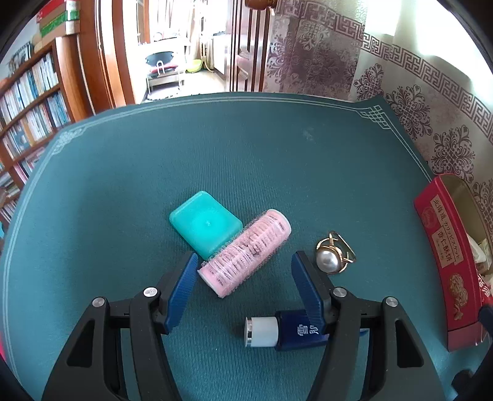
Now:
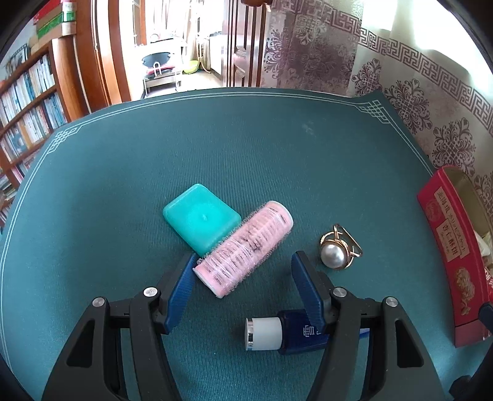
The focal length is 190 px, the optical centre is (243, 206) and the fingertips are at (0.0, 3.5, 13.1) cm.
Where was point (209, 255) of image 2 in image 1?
[213, 259]
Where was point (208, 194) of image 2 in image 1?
[212, 201]
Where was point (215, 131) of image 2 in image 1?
[218, 137]
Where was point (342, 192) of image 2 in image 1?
[339, 199]
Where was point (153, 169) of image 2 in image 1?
[157, 174]
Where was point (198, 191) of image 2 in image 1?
[203, 198]
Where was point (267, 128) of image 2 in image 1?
[269, 135]
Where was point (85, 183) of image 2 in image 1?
[90, 186]
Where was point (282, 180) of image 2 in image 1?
[282, 187]
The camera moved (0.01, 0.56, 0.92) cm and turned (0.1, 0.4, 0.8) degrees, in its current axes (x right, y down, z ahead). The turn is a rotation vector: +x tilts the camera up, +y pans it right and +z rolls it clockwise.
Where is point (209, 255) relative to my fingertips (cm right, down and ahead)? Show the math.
In image 1: (213, 259)
Lens distortion: small
With the camera's turn undone = (213, 259) rotated by (-0.1, -0.4, -0.8) degrees = (212, 260)
Shift in y = 260 − 255 = 5 px, too small to triangulate
Estimated depth ≈ 10.6 cm
Right of the camera ≈ -1.9 cm
Down from the camera ≈ 2.9 cm
Offset = (right, down, depth) − fingertips = (-1.9, 2.9, 10.6) − (0.0, 3.5, 13.1) = (-1.9, -0.6, -2.5) cm
Between the fingers? maybe
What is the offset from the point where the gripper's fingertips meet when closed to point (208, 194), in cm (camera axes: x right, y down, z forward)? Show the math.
In image 1: (212, 201)
Lens distortion: small
With the camera's turn undone = (212, 201) rotated by (-0.1, -0.4, -0.8) degrees = (211, 202)
Shift in y = 202 − 194 = 8 px, too small to triangulate
Estimated depth ≈ 13.9 cm
Right of the camera = (x − centre x) × depth / focal length = (208 − 243) × 13.9 / 190 = -2.6 cm
Down from the camera = (y − centre y) × depth / focal length = (194 − 206) × 13.9 / 190 = -0.9 cm
Offset = (right, down, depth) − fingertips = (-2.6, -0.9, 13.9) − (0.0, 3.5, 13.1) = (-2.6, -4.4, 0.8) cm
Between the fingers? no
